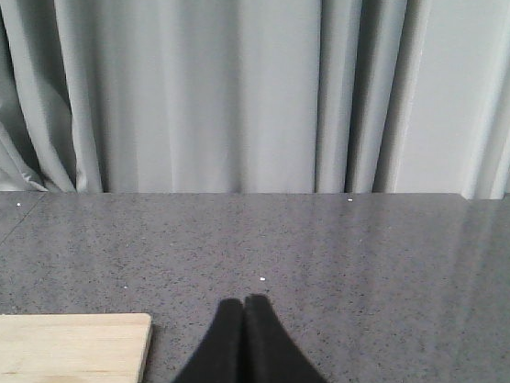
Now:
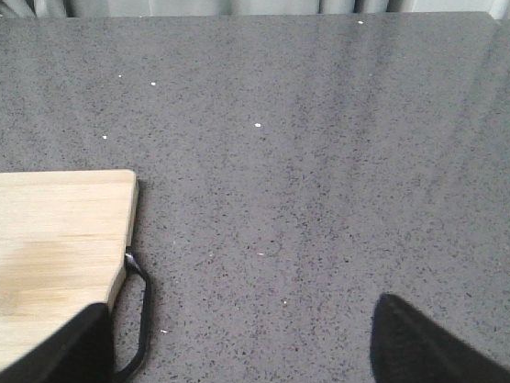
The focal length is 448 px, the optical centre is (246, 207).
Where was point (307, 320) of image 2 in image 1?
out of view
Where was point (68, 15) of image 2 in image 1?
[103, 190]
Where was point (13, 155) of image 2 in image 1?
[42, 301]
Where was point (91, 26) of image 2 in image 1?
[122, 199]
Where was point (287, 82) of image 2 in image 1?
[288, 244]
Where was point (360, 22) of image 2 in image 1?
[350, 200]
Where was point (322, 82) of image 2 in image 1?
[319, 245]
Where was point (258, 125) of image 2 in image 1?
[262, 279]
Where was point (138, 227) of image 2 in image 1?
[149, 367]
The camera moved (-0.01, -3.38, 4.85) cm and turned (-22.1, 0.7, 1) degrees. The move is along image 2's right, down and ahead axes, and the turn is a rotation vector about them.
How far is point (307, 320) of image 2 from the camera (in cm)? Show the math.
Same point in image 1: out of view, so can't triangulate
Depth ≈ 31.6 cm
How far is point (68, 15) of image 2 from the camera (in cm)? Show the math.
Same point in image 1: (103, 190)
Lens distortion: small
Without the rotation = (103, 190) rotated by (22.1, -0.7, -1) degrees = (81, 7)
Parallax in x = 81 − 68 = 13 px
Pixels from centre = 81 − 246 = -165 px
Depth = (focal length × move right − pixels from centre × move ahead) / parallax = (448 × (-0.01) − (-165) × 4.85) / 13 = (-4.48 − (-800.25)) / 13 = 795.77 / 13 = 61.2 cm
